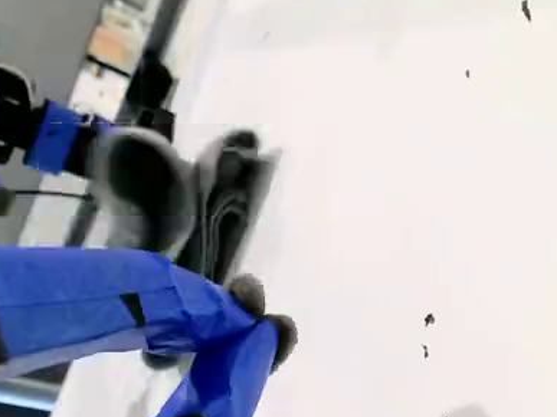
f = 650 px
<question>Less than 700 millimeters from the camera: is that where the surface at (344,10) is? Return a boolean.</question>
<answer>True</answer>
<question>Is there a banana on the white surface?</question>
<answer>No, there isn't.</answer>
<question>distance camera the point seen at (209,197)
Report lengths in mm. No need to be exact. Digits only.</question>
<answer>341</answer>
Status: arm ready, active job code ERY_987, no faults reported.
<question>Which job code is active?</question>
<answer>ERY_987</answer>
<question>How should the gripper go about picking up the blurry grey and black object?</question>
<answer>Approach it slowly and close gently, since its shape is hard to make out in the blur.</answer>
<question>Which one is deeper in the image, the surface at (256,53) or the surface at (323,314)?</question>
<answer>surface at (256,53)</answer>
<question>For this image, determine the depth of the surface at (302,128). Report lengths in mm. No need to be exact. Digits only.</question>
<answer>309</answer>
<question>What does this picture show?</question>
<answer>A blurry close view of a gripper wrapped in blue material with dark rounded tips, next to some grey and black objects on a white surface with a few dark specks.</answer>
